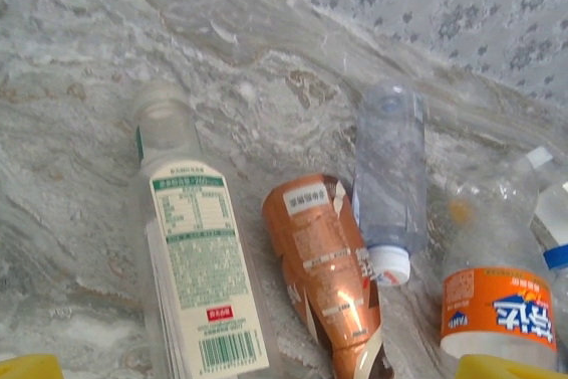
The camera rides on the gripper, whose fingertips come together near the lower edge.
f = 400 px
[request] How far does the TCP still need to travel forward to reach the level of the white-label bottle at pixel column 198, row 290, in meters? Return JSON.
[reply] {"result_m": 0.090}
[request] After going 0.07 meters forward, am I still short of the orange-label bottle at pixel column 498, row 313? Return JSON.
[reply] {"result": true}
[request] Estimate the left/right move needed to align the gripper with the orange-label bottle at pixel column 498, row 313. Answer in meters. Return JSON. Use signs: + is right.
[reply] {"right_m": 0.159}
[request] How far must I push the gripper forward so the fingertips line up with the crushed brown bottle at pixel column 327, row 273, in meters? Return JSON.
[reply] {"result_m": 0.133}
